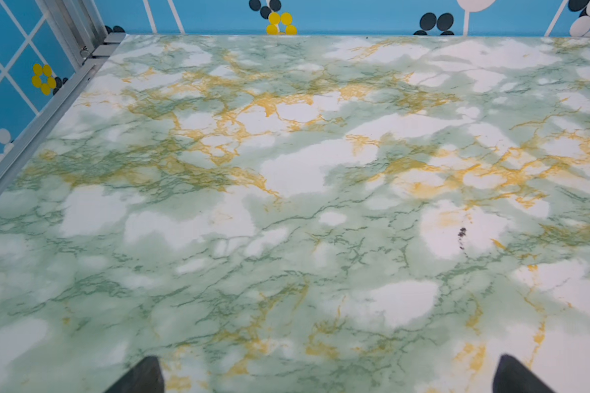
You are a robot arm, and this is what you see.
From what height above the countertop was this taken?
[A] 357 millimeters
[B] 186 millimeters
B
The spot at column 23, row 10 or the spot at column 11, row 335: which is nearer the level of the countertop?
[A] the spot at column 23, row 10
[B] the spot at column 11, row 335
B
